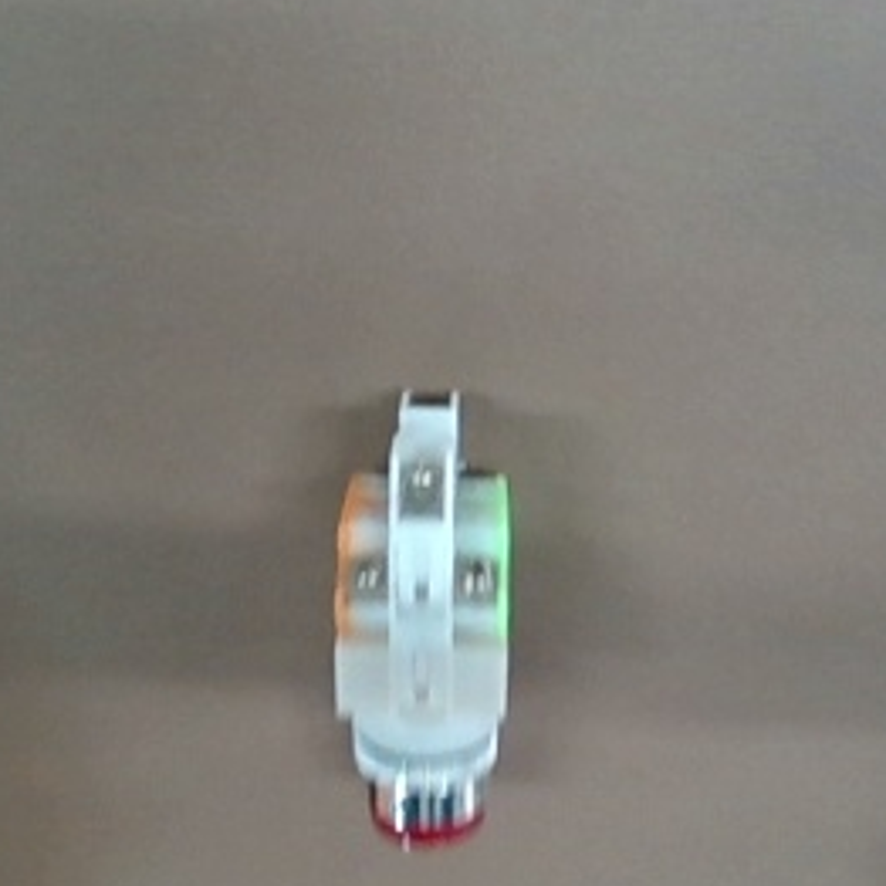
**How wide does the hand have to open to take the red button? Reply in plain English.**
I'd estimate 1.2 inches.

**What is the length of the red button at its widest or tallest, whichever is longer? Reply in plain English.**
It's about 3.3 inches long.

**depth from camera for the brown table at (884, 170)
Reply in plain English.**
Approximately 8.9 inches.

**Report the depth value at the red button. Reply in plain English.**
Depth: 8.8 inches.

